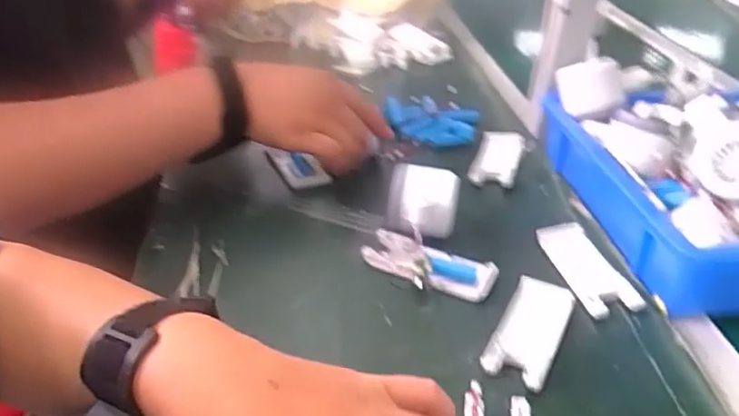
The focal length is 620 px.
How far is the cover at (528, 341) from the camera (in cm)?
46.1
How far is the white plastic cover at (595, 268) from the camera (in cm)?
51.9
